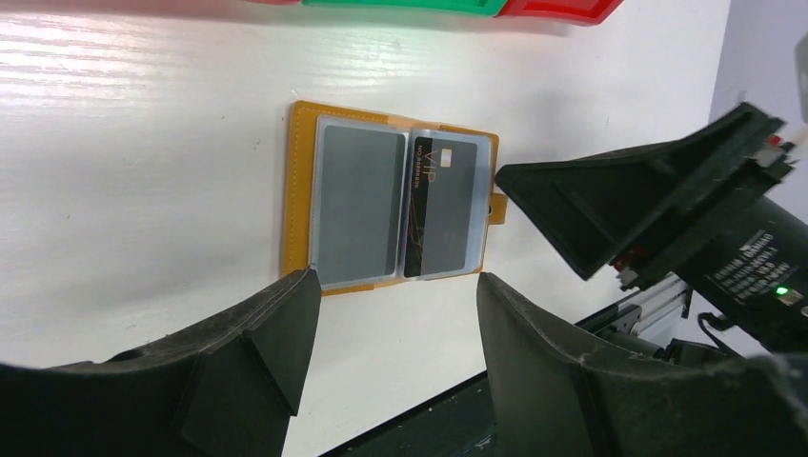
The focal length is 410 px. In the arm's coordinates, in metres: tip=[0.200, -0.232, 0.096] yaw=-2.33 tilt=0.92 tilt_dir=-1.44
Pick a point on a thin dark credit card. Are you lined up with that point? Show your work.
Thin dark credit card: pixel (444, 157)
Going straight down, the gripper lands at: (297, 237)
Gap right in the picture: about 0.094 m
Gap up in the picture: about 0.039 m
Picture right, in the arm's axes = (cos(yaw), sin(yaw)) = (cos(-2.33), sin(-2.33)) = (-0.688, -0.725)
Picture up, in the arm's axes = (-sin(yaw), cos(yaw)) = (0.725, -0.688)
Move = gap right * picture right + gap up * picture up = 0.094 * (-0.688, -0.725) + 0.039 * (0.725, -0.688) = (-0.036, -0.095) m
Target = tip + move = (0.200, -0.232) + (-0.036, -0.095) = (0.164, -0.327) m
Length of the move = sqrt((-0.036)^2 + (-0.095)^2) = 0.102 m
Lined up (within 0.02 m)? 0.102 >= 0.02, so no
